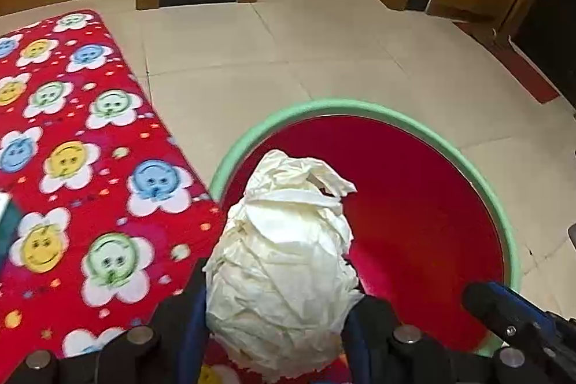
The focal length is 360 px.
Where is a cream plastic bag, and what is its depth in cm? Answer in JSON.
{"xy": [283, 285], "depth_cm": 9.0}
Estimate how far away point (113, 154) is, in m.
0.193
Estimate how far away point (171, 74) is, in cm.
109.6
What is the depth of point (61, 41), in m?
0.254
